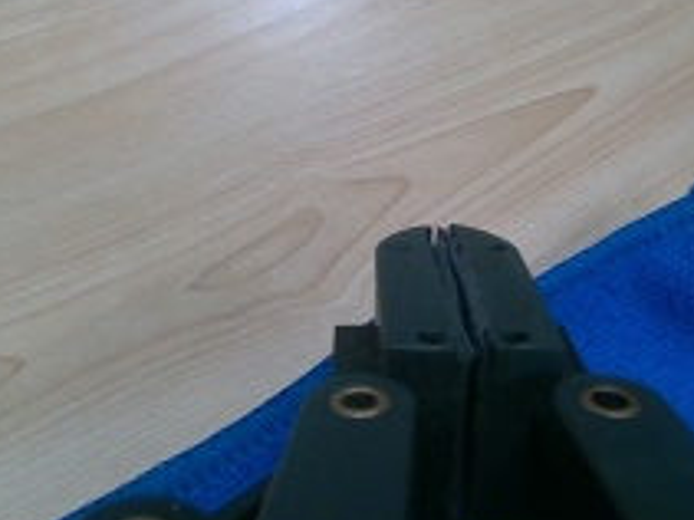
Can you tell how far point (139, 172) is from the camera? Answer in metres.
Around 0.176 m.
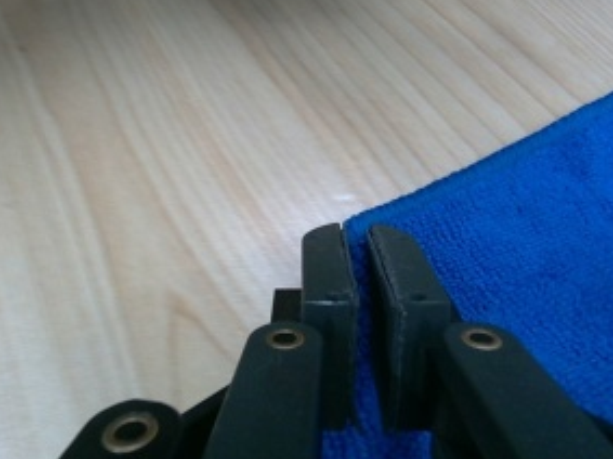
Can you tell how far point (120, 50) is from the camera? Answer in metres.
Around 0.164 m.
